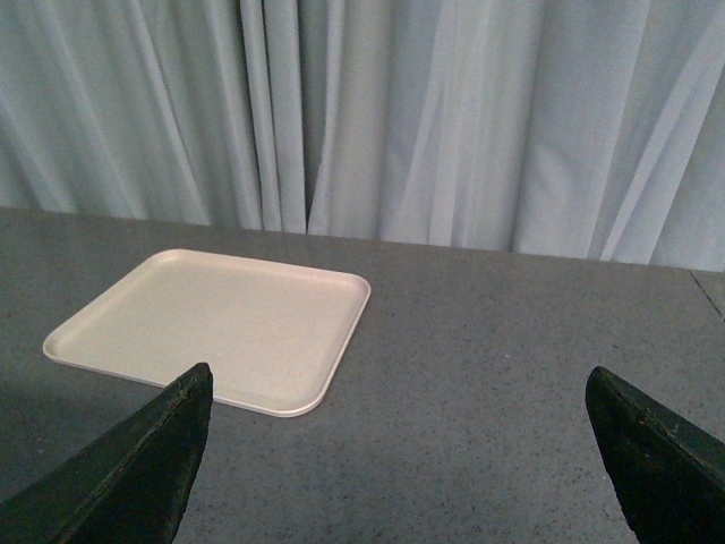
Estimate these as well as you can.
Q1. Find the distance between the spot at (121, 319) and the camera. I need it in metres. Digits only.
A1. 0.51

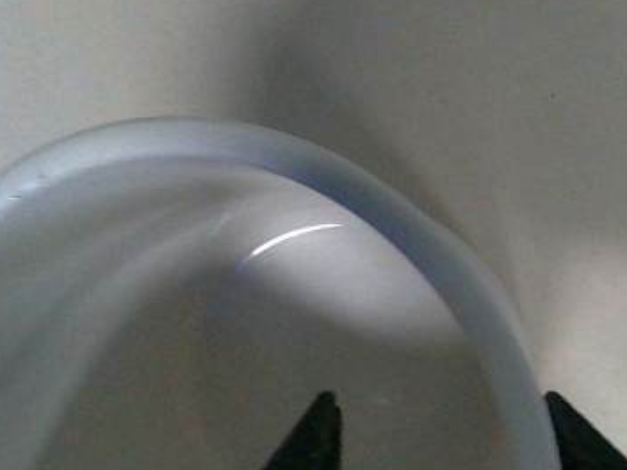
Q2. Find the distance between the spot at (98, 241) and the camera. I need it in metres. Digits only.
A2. 0.11

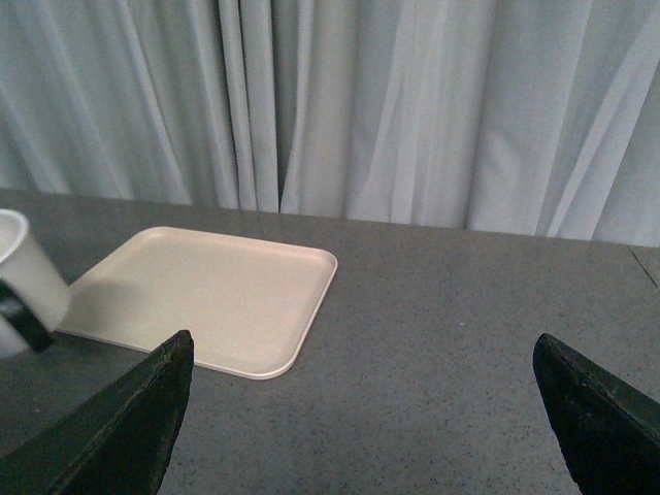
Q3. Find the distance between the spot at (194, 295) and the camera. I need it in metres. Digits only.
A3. 0.50

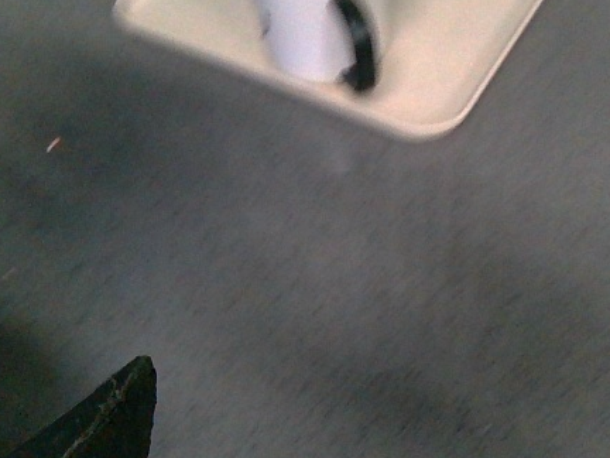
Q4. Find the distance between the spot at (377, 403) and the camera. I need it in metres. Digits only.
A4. 0.27

